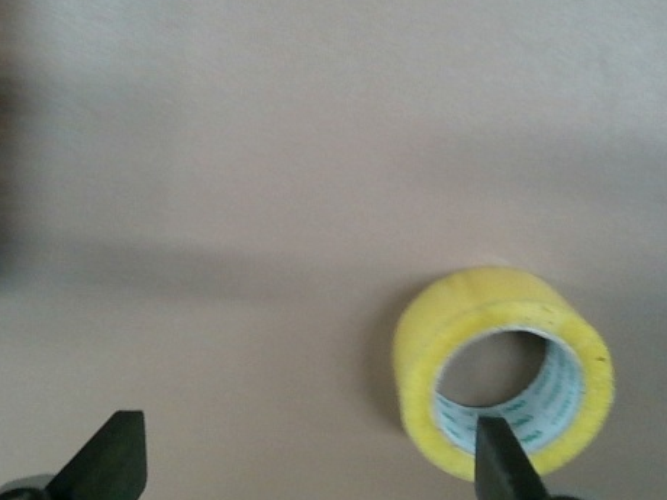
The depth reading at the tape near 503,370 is 33.4 cm.
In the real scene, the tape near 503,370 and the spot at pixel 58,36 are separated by 30.3 cm, point to point.
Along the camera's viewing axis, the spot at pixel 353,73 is 28.3 cm out.
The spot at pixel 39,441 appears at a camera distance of 35.1 cm.
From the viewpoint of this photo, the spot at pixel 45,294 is 32.0 cm away.
